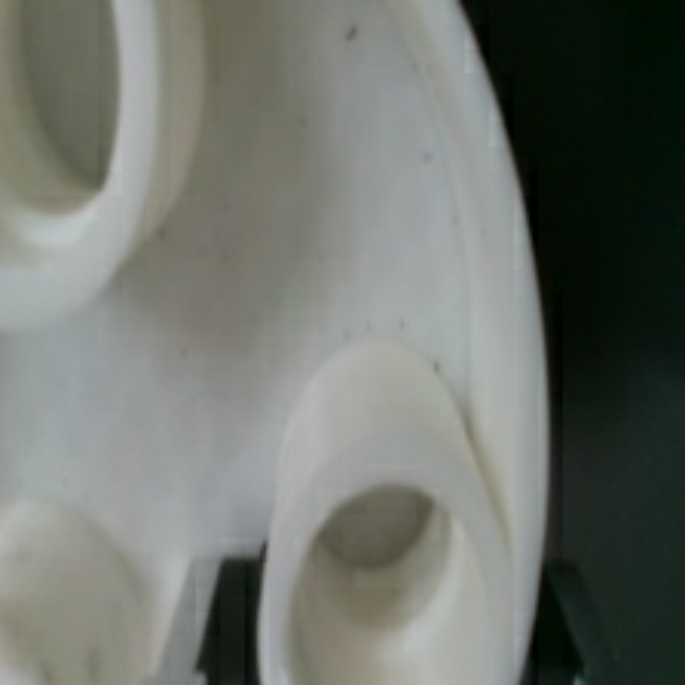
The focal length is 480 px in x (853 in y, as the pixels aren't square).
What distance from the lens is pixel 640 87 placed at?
0.08 metres

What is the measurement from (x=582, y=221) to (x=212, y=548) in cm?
8.6

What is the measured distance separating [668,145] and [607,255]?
0.01 metres

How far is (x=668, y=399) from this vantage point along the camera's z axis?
0.09 meters

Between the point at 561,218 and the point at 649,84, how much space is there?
1.9 centimetres

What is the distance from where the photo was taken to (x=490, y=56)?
0.266 feet

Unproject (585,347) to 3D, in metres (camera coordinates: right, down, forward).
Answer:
(0.045, 0.001, 0.091)

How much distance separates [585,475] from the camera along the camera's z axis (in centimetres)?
9.6

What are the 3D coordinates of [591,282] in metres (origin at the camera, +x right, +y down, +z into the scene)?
(0.045, -0.006, 0.089)

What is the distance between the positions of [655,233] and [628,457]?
25 mm

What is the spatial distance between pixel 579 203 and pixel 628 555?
0.04 metres

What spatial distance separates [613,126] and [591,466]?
37mm

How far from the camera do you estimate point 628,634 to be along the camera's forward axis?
0.10 m

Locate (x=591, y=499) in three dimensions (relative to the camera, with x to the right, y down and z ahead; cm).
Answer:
(4.9, 1.8, 9.7)

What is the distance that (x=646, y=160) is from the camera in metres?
0.09

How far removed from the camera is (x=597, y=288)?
0.09m

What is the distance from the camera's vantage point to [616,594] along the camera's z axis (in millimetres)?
101

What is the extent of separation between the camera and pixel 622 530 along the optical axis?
0.322 ft
